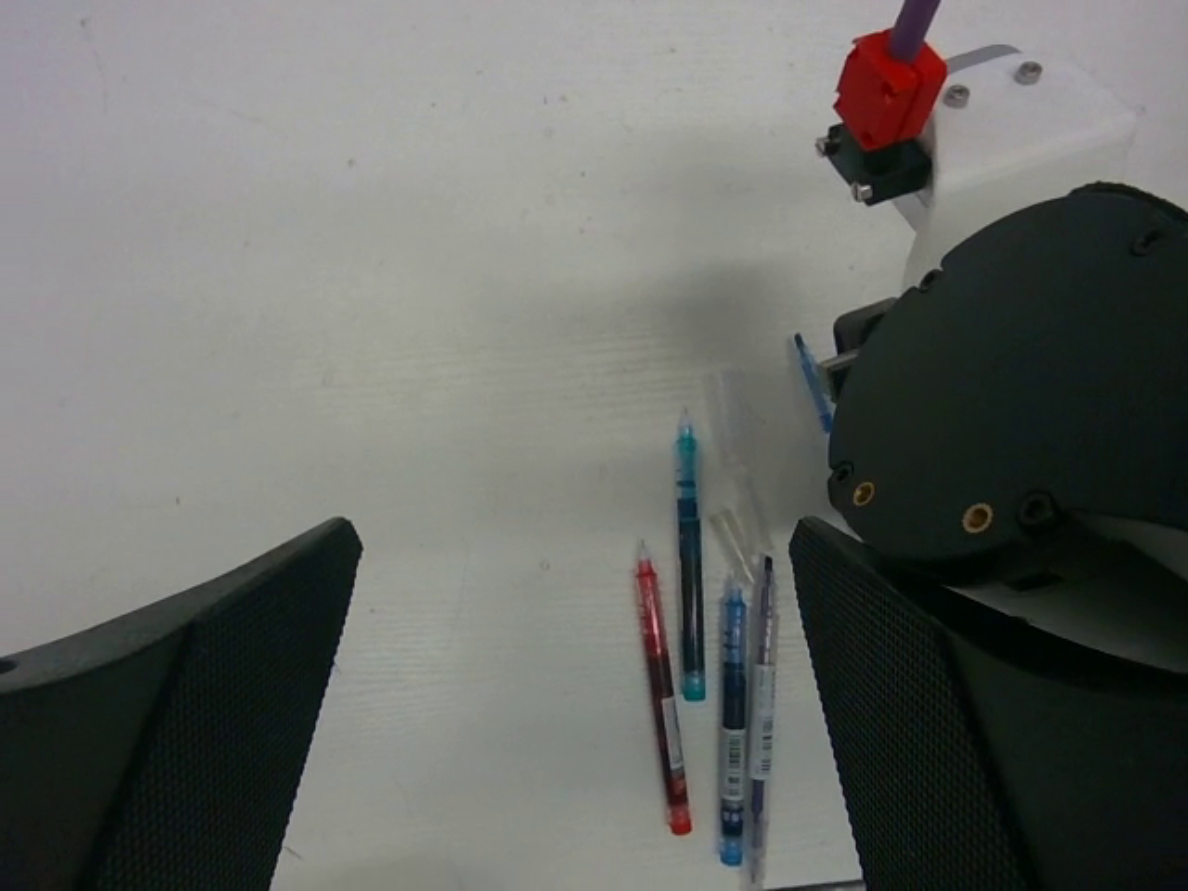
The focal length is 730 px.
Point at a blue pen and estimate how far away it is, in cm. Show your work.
Position in the image: (687, 444)
Endpoints: (685, 411), (694, 700)
Size in the image = √((694 − 685)² + (700 − 411)²) = 289 px
Physical size ≈ 12.3 cm
Distance = focal length × physical size ÷ size in the image = 730 × 12.3 ÷ 289 = 31.1 cm
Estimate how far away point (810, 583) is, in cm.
13.9
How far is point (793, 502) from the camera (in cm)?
31.4
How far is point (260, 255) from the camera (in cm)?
30.4
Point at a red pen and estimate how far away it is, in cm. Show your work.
Position in the image: (645, 574)
Endpoints: (641, 541), (682, 835)
Size in the image = √((682 − 641)² + (835 − 541)²) = 297 px
Physical size ≈ 12.4 cm
Distance = focal length × physical size ÷ size in the image = 730 × 12.4 ÷ 297 = 30.5 cm
